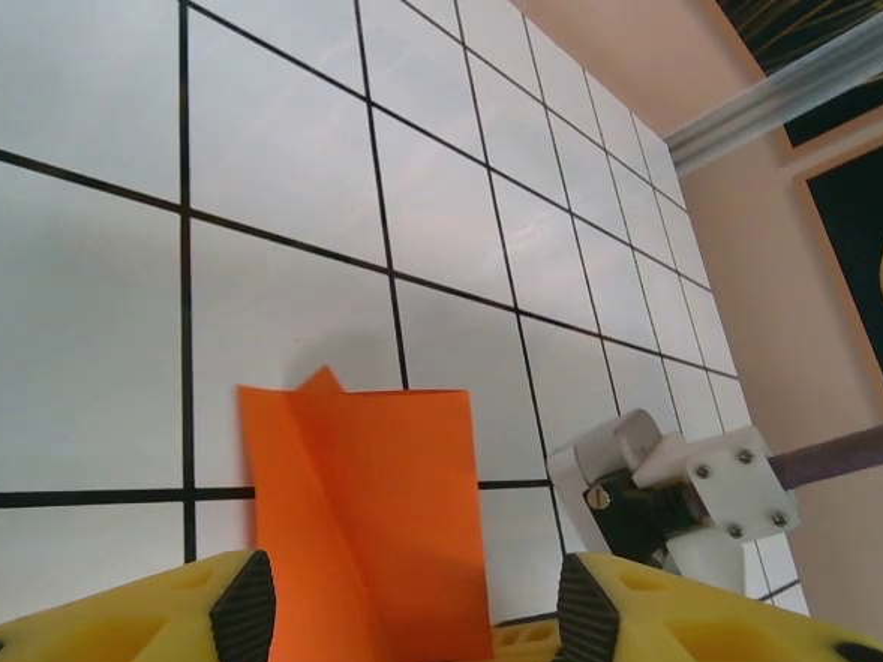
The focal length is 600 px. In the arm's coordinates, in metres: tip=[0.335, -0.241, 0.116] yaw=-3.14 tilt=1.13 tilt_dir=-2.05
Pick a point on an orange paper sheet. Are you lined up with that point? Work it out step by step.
Orange paper sheet: at (366, 478)
Spot straight below the gripper: (143, 613)
Error right in the image ≈ 0.062 m
Error up in the image ≈ 0.046 m
Image right, in the arm's axes = (cos(yaw), sin(yaw)) = (cos(-3.14), sin(-3.14)) = (-1.000, -0.002)
Image up, in the arm's axes = (-sin(yaw), cos(yaw)) = (0.002, -1.000)
Move = error right × image right + error up × image up = 0.062 × (-1.000, -0.002) + 0.046 × (0.002, -1.000) = (-0.062, -0.046) m
Target = tip + move = (0.335, -0.241) + (-0.062, -0.046) = (0.273, -0.287) m
Distance to move = √((-0.062)² + (-0.046)²) = 0.077 m
Lined up (within 0.02 m)? 0.077 ≥ 0.02, so no
